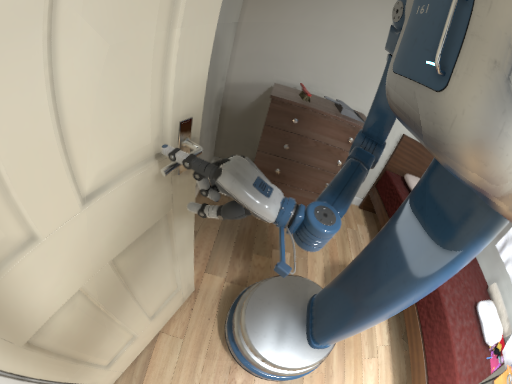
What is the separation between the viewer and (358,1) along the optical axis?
103.9cm

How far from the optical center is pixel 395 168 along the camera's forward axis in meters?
1.808

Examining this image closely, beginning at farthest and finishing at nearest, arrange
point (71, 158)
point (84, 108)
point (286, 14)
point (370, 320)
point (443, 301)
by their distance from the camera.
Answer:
point (286, 14), point (443, 301), point (370, 320), point (71, 158), point (84, 108)

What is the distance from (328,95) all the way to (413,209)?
1399 mm

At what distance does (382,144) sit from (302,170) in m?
0.960

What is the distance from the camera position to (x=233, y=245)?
1511mm

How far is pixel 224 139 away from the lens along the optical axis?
78.13 inches

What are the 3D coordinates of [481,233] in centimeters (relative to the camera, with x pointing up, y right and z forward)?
(-8.3, 44.9, 25.7)

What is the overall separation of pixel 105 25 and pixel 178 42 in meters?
0.152

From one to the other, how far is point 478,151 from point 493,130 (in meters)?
0.034

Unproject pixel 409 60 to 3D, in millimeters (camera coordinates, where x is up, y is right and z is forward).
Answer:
(220, 257, 250)

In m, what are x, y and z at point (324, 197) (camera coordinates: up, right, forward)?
(-0.012, 0.144, 0.439)

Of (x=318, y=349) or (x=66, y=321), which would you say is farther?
(x=318, y=349)

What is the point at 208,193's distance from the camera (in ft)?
1.470

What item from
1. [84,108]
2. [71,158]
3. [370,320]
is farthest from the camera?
[370,320]

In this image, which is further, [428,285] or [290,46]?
[290,46]

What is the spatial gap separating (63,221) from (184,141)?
0.315 metres

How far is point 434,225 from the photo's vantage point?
15.06 inches

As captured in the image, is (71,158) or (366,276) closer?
(71,158)

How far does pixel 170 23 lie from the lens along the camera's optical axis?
0.912ft

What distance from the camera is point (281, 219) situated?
0.400 meters

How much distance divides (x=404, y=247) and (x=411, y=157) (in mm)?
1721

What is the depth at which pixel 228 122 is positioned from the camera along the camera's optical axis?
1.870 metres
